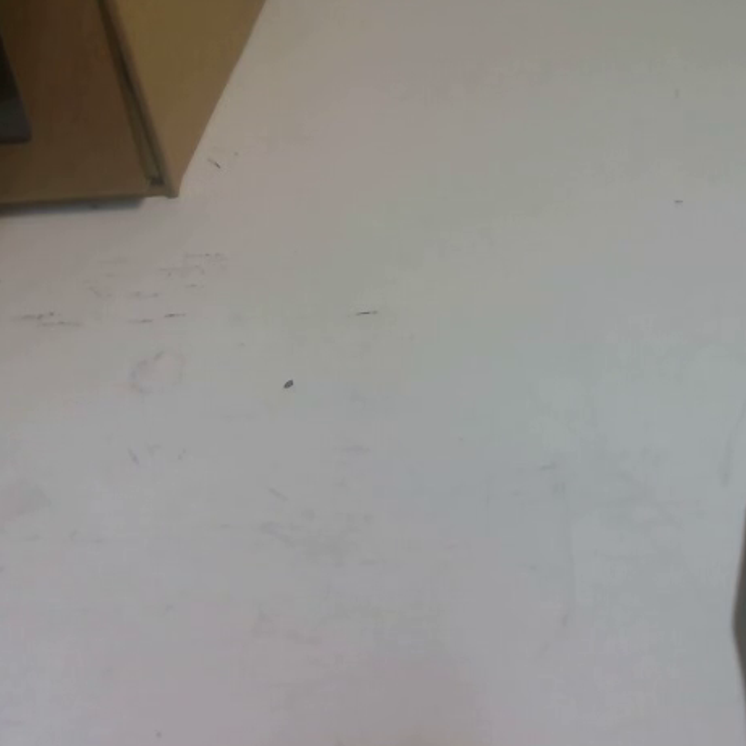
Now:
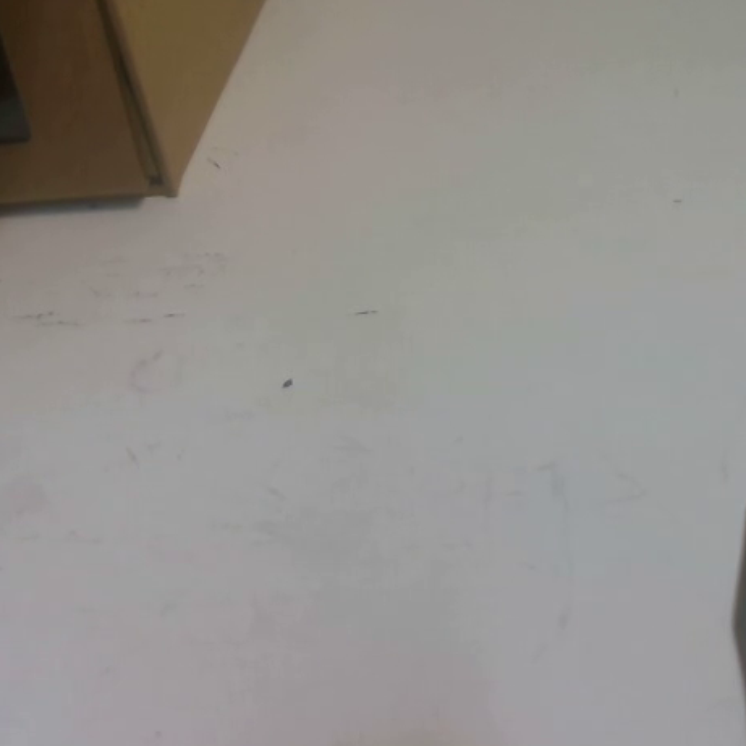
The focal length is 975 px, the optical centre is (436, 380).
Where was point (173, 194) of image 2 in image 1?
[174, 195]
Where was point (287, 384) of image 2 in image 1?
[287, 385]
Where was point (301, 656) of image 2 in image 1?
[302, 658]
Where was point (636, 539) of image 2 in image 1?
[638, 540]
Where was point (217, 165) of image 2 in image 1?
[218, 165]
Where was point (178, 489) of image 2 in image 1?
[179, 490]
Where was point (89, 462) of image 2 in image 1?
[90, 463]
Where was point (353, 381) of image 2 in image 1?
[354, 381]
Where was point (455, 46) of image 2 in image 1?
[456, 45]
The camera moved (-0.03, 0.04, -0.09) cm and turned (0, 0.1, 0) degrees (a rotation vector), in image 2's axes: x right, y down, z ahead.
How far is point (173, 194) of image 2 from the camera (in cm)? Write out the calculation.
In image 1: (174, 195)
Lens distortion: small
Without the rotation = (174, 195) rotated by (0, -0.1, 0) degrees = (172, 195)
Parallax in x = 172 − 173 = -1 px, too small to triangulate
Depth ≈ 46.8 cm
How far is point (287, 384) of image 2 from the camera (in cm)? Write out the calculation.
In image 1: (287, 385)
Lens distortion: small
Without the rotation = (287, 385) rotated by (0, -0.1, 0) degrees = (285, 385)
Parallax in x = 285 − 287 = -2 px, too small to triangulate
Depth ≈ 35.2 cm
